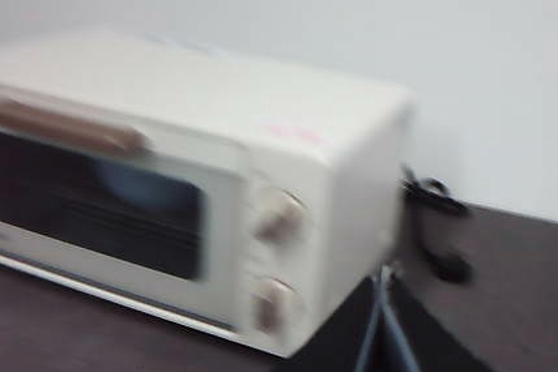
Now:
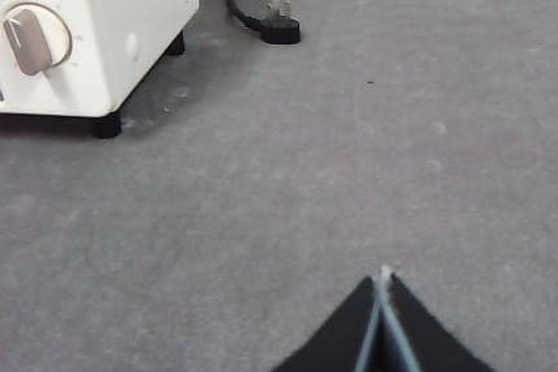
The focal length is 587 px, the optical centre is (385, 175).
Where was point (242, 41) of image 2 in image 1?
[420, 274]
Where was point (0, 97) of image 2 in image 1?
[239, 331]
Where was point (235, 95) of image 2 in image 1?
hidden
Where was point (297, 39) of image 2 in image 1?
[466, 281]
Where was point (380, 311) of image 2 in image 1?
on the gripper
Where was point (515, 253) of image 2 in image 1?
out of view
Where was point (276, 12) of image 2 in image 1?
[453, 251]
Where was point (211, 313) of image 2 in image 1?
out of view
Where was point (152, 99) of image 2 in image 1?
hidden
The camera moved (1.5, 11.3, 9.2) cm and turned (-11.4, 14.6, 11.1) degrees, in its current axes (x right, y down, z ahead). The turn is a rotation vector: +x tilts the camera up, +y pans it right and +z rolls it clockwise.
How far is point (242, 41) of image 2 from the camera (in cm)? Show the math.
Match in image 1: (420, 274)
Lens distortion: small
Corrected for the turn = (420, 274) rotated by (11.4, -14.6, -11.1) degrees = (277, 163)
Parallax in y = 163 − 41 = 122 px
Pixels from centre = 163 − 175 = -12 px
Depth = (focal length × move down − pixels from centre × move ahead) ÷ parallax = (587 × 11.3 − (-12) × 9.2) ÷ 122 = (6633.1 − (-110.4)) ÷ 122 = 6743.5 ÷ 122 = 55.3 cm
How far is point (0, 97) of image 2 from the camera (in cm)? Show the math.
Match in image 1: (239, 331)
Lens distortion: small
Corrected for the turn = (239, 331) rotated by (11.4, -14.6, -11.1) degrees = (100, 261)
Parallax in y = 261 − 97 = 164 px
Pixels from centre = 261 − 175 = 86 px
Depth = (focal length × move down − pixels from centre × move ahead) ÷ parallax = (587 × 11.3 − 86 × 9.2) ÷ 164 = (6633.1 − 791.2) ÷ 164 = 5841.9 ÷ 164 = 35.6 cm
